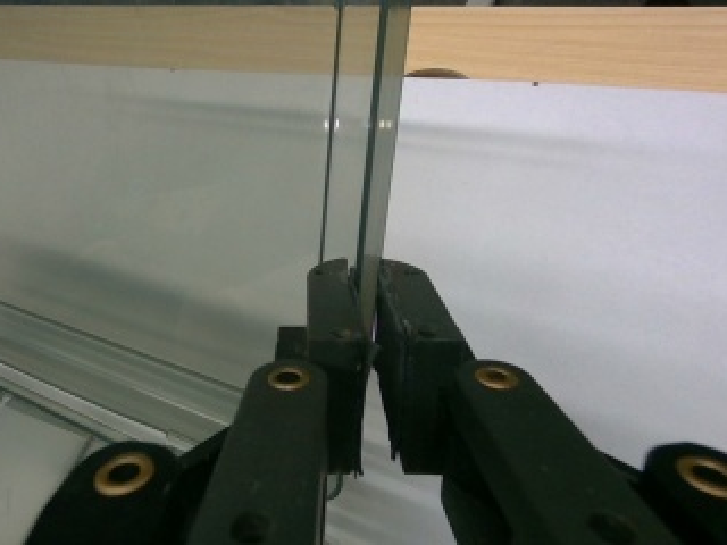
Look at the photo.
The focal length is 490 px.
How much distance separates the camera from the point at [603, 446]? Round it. Estimated at 15 centimeters.
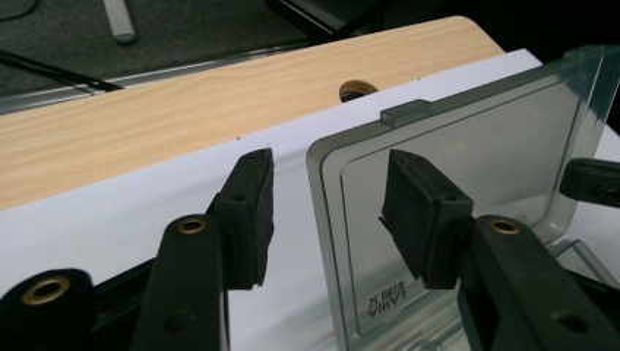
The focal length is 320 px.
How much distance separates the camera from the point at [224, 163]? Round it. Estimated at 25 centimeters.
